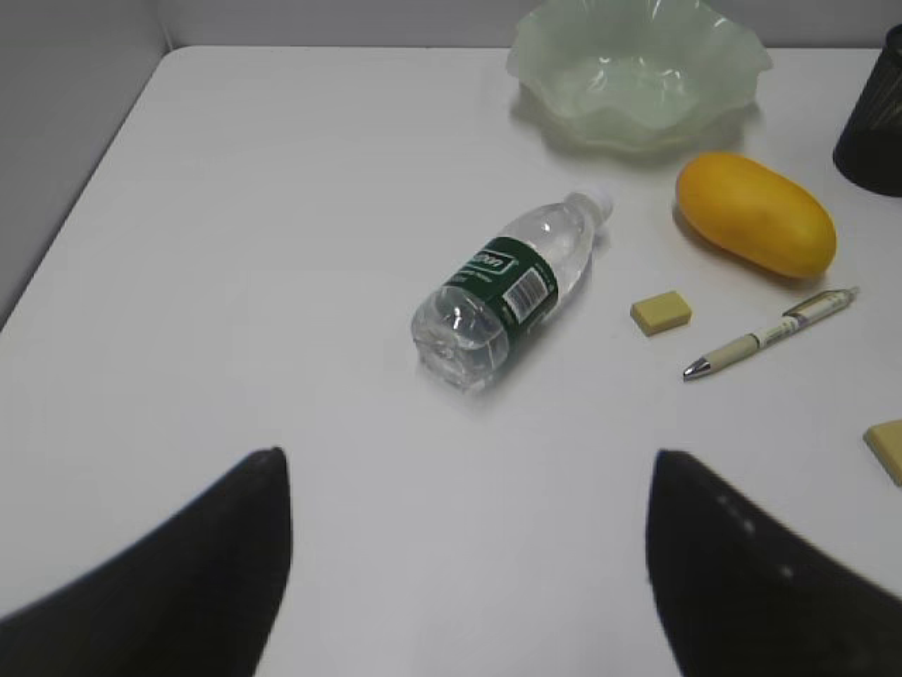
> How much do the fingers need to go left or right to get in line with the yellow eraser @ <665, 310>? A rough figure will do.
right by 134 mm
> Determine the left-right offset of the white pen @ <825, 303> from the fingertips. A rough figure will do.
right by 238 mm
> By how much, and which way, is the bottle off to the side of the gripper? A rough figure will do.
right by 38 mm
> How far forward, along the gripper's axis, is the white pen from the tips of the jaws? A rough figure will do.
about 325 mm
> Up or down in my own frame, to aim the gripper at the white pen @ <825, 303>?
down
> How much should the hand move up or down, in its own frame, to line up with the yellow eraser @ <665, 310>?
down by 87 mm
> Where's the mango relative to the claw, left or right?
right
